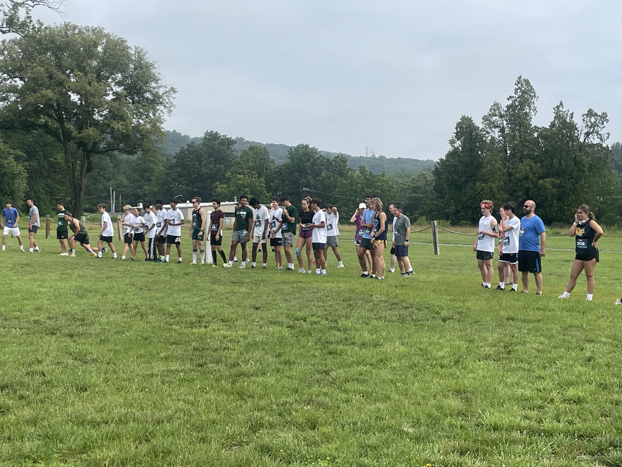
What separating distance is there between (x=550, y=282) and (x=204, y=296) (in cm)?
779

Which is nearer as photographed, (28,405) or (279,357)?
(28,405)

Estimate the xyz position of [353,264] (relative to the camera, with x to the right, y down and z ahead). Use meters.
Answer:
(1.35, 0.97, 15.73)

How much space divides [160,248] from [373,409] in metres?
12.9

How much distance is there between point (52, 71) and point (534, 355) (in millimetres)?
44907

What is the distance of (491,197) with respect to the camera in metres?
60.0

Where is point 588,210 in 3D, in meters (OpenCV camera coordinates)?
(4.71, -0.38, 8.51)

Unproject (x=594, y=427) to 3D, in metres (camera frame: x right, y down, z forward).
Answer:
(1.89, 1.29, 3.34)

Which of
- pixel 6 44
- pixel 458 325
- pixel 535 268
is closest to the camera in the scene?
pixel 458 325

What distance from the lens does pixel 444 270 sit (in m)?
13.8

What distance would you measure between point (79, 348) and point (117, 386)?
1413mm

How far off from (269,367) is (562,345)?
3.24 meters

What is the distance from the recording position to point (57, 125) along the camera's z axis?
160 ft

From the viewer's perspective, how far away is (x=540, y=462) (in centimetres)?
291

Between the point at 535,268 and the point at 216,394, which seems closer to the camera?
the point at 216,394

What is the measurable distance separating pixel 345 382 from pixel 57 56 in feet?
152

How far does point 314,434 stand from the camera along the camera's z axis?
10.8ft

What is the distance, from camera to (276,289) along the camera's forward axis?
9.71m

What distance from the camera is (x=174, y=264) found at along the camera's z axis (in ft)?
47.0

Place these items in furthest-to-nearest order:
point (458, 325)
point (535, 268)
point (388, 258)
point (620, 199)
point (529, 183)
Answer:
1. point (620, 199)
2. point (529, 183)
3. point (388, 258)
4. point (535, 268)
5. point (458, 325)

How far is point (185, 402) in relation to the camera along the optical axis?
151 inches

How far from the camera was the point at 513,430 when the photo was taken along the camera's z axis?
3329mm

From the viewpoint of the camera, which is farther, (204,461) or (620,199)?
(620,199)
